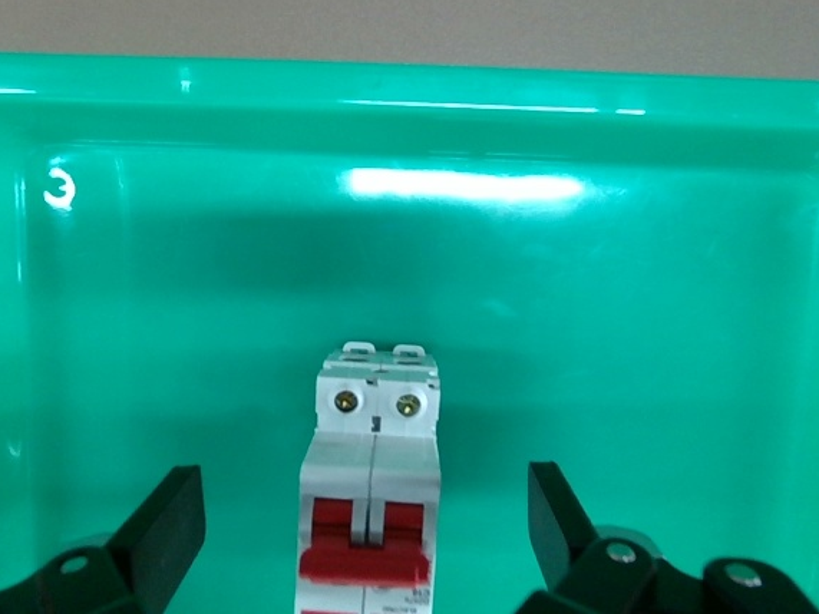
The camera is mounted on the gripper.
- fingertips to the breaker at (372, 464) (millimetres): 20
